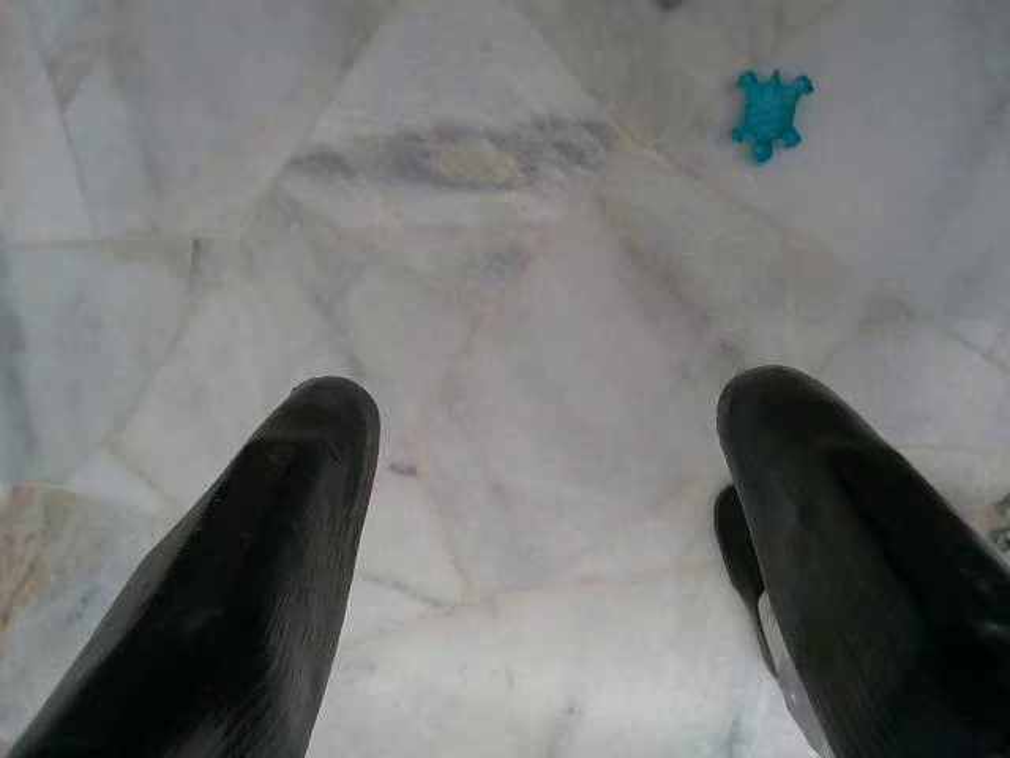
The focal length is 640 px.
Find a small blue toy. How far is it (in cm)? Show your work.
Location: (769, 101)
Opposite edges: (757, 163), (778, 72)
Size in pixels = √((778 - 757)² + (163 - 72)²) = 93 px
True size ≈ 9.0 cm
Depth = focal length × true size / size in pixels = 640 × 9.0 / 93 = 61.9 cm
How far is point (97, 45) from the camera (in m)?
0.838
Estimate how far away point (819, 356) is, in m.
0.619
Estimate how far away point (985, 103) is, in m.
0.603
